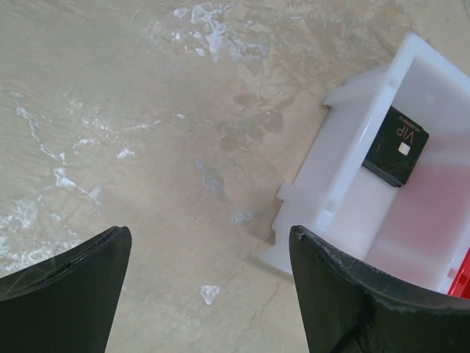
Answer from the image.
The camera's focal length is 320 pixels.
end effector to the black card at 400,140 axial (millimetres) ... 136
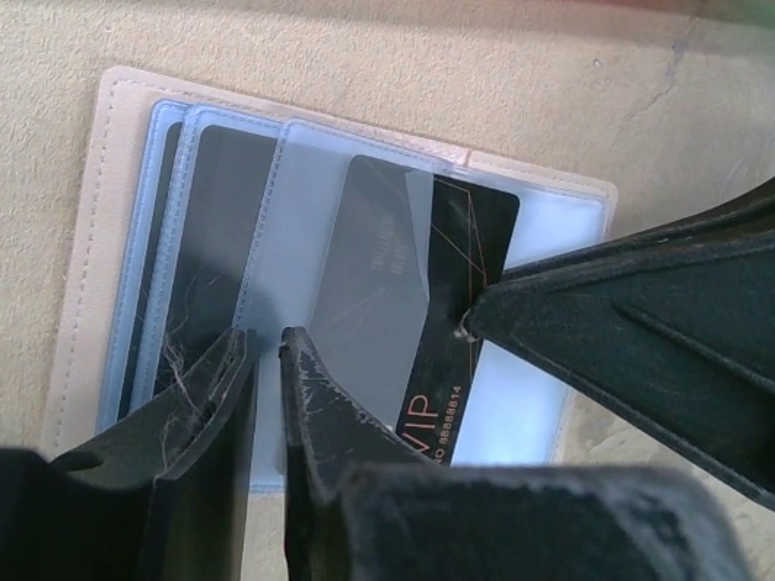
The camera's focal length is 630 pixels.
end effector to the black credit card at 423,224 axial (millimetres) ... 38
